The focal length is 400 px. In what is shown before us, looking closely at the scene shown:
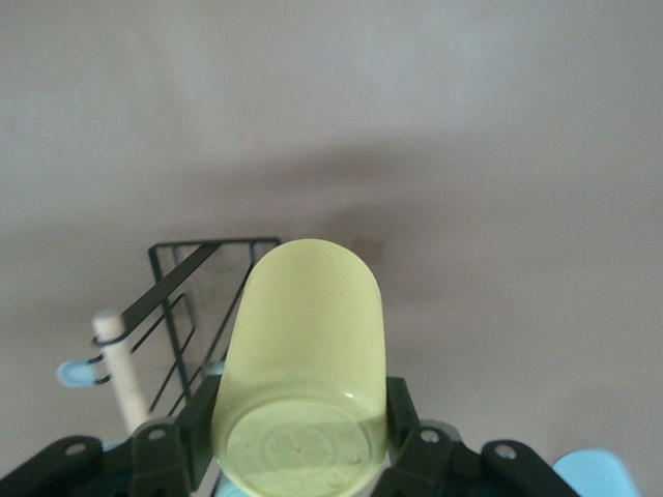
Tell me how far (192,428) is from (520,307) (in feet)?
1.130

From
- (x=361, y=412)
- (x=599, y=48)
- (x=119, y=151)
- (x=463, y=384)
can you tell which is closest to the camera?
(x=361, y=412)

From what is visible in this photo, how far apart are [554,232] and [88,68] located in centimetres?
43.7

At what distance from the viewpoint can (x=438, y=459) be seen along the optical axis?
0.103 metres

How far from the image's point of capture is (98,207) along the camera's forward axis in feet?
1.279

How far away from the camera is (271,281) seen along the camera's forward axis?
0.542ft

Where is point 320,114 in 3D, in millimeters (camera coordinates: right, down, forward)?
(-12, -116, 343)

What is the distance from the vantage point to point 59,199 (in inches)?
15.39

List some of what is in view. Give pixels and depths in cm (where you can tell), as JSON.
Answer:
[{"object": "holder", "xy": [171, 269]}, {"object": "yellow cup", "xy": [305, 343], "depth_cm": 13.0}]

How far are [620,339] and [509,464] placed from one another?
14.63 inches

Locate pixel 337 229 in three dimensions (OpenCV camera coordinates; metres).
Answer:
(0.003, -0.019, 0.376)

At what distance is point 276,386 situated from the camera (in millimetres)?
117

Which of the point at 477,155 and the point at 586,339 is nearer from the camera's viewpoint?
the point at 477,155

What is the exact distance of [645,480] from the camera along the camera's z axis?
44.0cm

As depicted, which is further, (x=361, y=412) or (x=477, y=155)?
(x=477, y=155)

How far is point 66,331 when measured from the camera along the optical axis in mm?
444

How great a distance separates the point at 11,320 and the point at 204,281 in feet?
0.778

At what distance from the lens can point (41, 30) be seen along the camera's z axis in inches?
13.38
